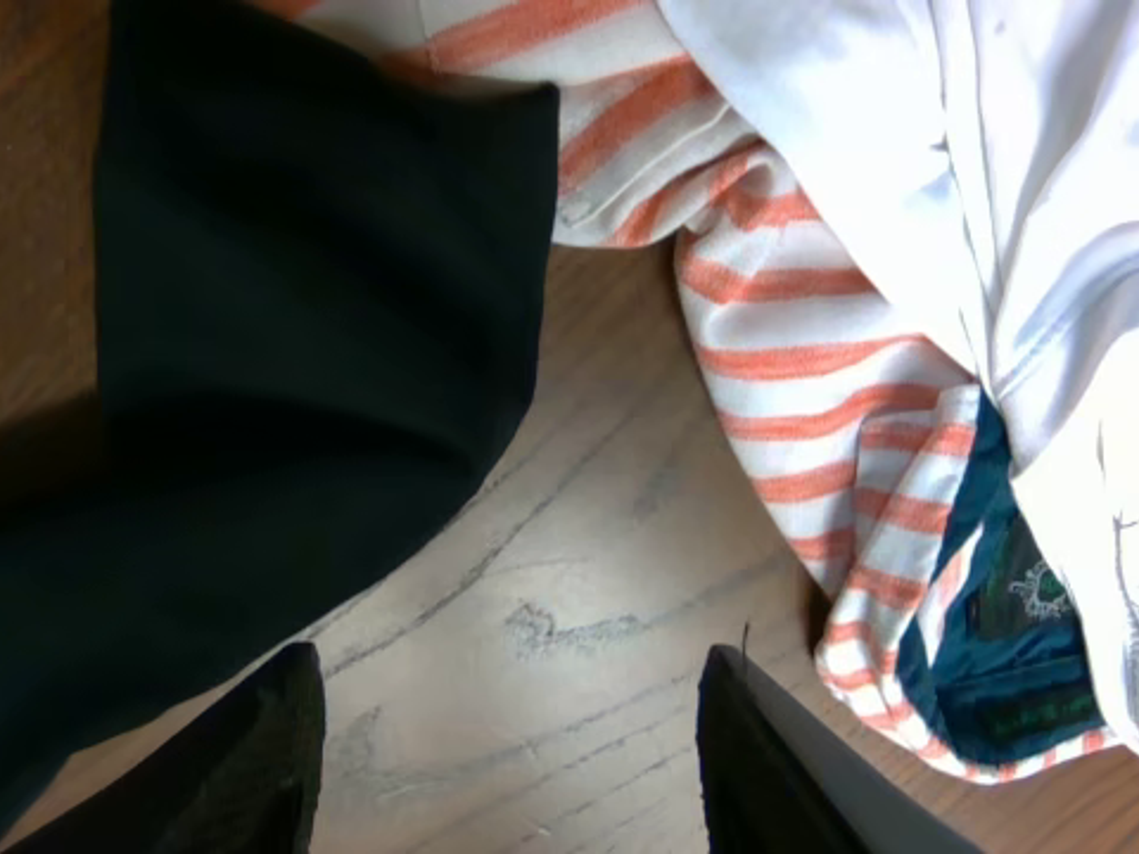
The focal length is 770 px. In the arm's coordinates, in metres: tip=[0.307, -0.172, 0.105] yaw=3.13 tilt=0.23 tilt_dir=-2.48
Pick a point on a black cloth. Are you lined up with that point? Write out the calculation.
Black cloth: at (321, 202)
Going straight down, the gripper lands at: (438, 442)
Error right in the picture ~ -0.026 m
Error up in the picture ~ 0.059 m
Picture right, in the arm's axes = (cos(yaw), sin(yaw)) = (cos(3.13), sin(3.13)) = (-1.000, 0.012)
Picture up, in the arm's axes = (-sin(yaw), cos(yaw)) = (-0.012, -1.000)
Move = error right * picture right + error up * picture up = -0.026 * (-1.000, 0.012) + 0.059 * (-0.012, -1.000) = (0.025, -0.059) m
Target = tip + move = (0.307, -0.172) + (0.025, -0.059) = (0.332, -0.231) m
Length of the move = sqrt(0.025**2 + (-0.059)**2) = 0.064 m
Lined up (within 0.02 m)? 0.064 >= 0.02, so no
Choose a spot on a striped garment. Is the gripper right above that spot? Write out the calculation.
Striped garment: at (843, 399)
Going straight down, the gripper lands at: (438, 442)
Error right in the picture ~ 0.111 m
Error up in the picture ~ 0.007 m
Picture right, in the arm's axes = (cos(yaw), sin(yaw)) = (cos(3.13), sin(3.13)) = (-1.000, 0.012)
Picture up, in the arm's axes = (-sin(yaw), cos(yaw)) = (-0.012, -1.000)
Move = error right * picture right + error up * picture up = 0.111 * (-1.000, 0.012) + 0.007 * (-0.012, -1.000) = (-0.111, -0.006) m
Target = tip + move = (0.307, -0.172) + (-0.111, -0.006) = (0.196, -0.178) m
Length of the move = sqrt((-0.111)**2 + (-0.006)**2) = 0.111 m
Lined up (within 0.02 m)? 0.111 >= 0.02, so no
